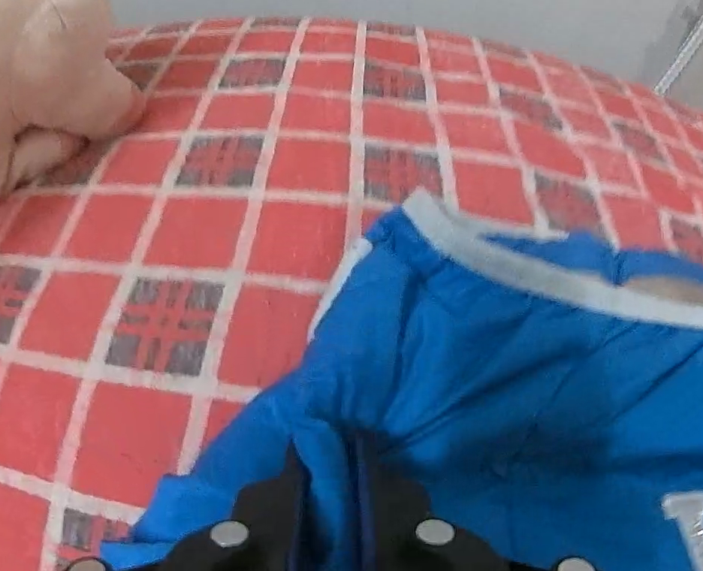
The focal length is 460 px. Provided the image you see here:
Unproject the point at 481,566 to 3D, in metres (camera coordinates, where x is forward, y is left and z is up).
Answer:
(0.063, -0.022, -0.045)

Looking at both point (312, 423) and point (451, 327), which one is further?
point (451, 327)

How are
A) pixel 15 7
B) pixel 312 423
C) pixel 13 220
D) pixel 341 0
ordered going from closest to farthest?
pixel 312 423
pixel 15 7
pixel 13 220
pixel 341 0

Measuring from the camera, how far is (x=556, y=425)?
0.420 feet

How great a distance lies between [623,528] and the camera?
11.5 cm

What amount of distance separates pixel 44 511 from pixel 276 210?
0.163 meters

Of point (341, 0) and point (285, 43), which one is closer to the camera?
point (285, 43)

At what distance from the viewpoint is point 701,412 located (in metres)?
0.124

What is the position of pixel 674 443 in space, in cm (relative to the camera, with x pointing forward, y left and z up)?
(12.2, -11.2, -5.0)

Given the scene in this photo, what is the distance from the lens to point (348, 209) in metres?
0.214

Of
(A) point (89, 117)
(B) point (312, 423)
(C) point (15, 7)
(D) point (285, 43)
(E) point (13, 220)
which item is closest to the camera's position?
(B) point (312, 423)

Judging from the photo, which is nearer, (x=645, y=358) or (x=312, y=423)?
(x=312, y=423)

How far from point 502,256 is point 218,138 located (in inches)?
6.88

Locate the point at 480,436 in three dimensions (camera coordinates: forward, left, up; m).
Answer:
(0.123, -0.037, -0.042)

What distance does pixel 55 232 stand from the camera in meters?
0.199

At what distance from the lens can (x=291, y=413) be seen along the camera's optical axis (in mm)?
120

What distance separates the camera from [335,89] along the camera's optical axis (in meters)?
0.274

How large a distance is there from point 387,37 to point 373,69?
0.059 metres

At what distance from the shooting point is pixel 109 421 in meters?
0.149

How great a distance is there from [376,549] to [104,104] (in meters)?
0.265

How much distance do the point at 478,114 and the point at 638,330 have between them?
18.3 centimetres

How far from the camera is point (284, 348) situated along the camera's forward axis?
0.562ft

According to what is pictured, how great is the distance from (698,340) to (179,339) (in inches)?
7.81
